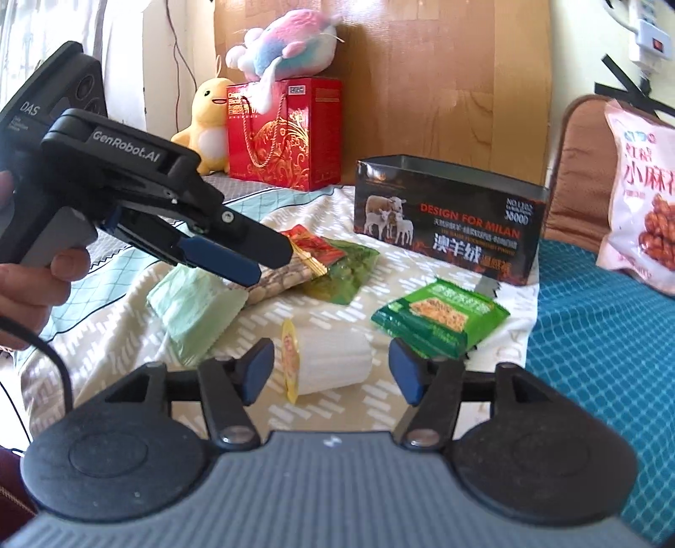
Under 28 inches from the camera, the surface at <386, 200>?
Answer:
Yes.
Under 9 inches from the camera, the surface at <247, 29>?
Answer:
No.
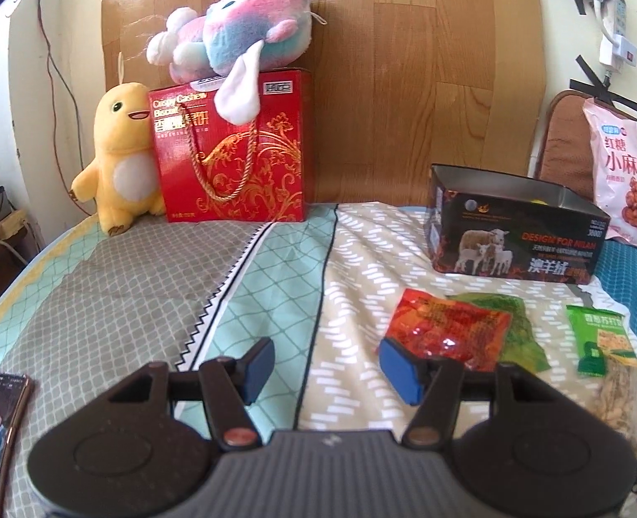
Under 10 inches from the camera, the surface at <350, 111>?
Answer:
No.
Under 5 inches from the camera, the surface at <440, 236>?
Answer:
No.
